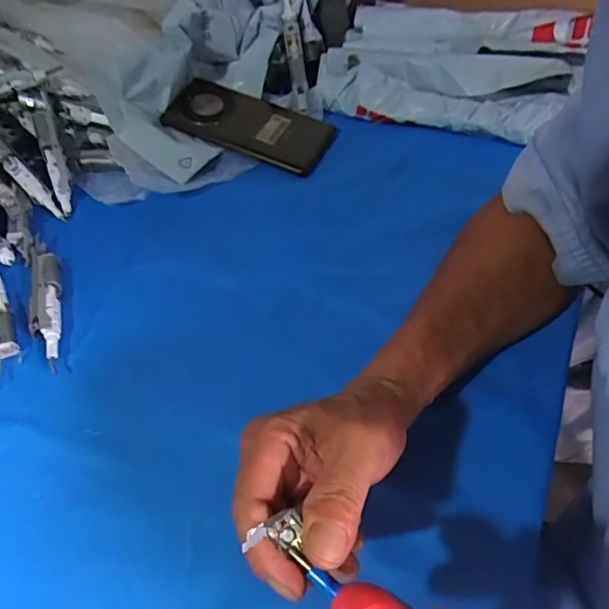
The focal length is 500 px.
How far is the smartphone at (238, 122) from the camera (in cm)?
50.7
